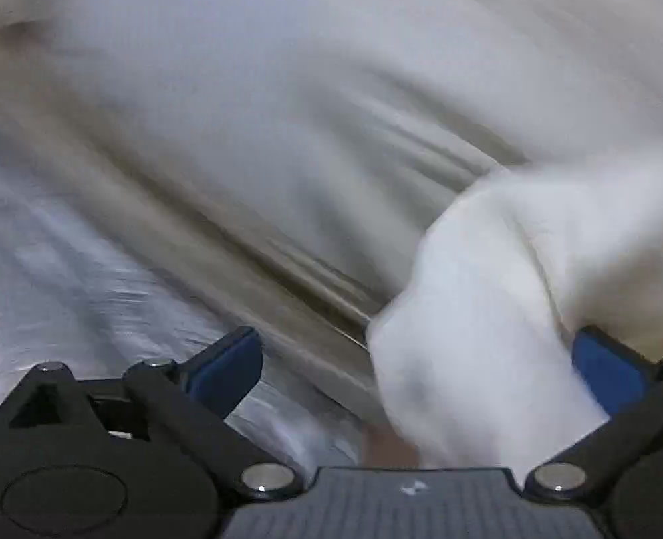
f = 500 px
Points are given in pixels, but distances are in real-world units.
Q1. Length of the straight line joining the spot at pixel column 379, row 158 and the spot at pixel column 163, row 237?
A1. ~62.8 cm

Q2. Estimate how far from the lens the spot at pixel column 101, row 61 is.
A2. Approximately 121.4 cm.

Q3. depth of the spot at pixel column 7, row 303
A3. It's 95.7 cm away.

Q4. Checking: how far is the spot at pixel column 111, row 338 from my camera right now?
A4. About 109.3 cm.

Q5. How far is the spot at pixel column 133, row 327 from me, looking through this camera?
A5. Maybe 110.0 cm.

